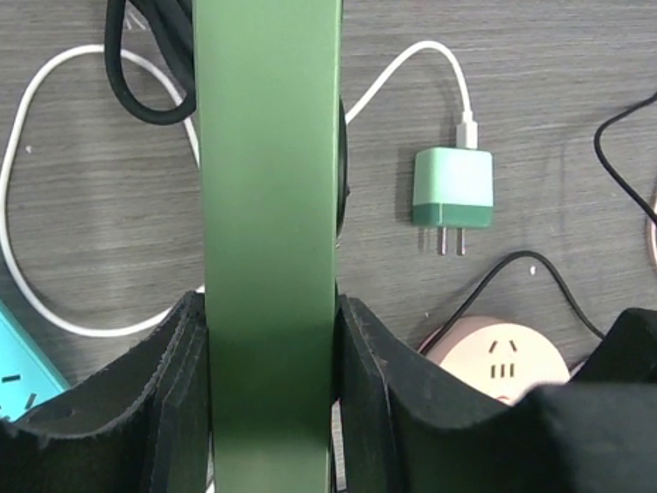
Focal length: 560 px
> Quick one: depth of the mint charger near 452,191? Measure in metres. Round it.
0.32m.
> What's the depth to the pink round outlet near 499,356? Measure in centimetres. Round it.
33cm.
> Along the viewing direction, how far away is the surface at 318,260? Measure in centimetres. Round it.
11cm.
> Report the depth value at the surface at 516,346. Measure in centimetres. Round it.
33cm.
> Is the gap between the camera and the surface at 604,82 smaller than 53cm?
Yes.
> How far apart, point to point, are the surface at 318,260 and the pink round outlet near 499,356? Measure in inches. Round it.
10in.
